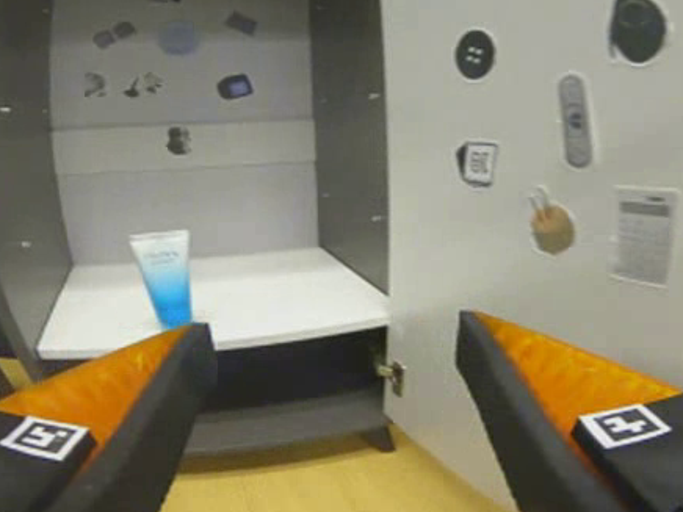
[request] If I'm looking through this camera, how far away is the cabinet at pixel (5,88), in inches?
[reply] I'd say 16.3 inches.
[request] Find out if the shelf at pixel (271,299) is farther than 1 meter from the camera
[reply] no
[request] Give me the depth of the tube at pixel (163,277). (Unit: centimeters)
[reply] Roughly 46.0 centimeters from the viewpoint.
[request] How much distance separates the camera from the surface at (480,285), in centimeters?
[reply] About 40.8 centimeters.
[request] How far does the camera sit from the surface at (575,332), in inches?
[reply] The surface at (575,332) sits about 12.6 inches away.
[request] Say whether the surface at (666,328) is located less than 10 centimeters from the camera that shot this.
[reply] no
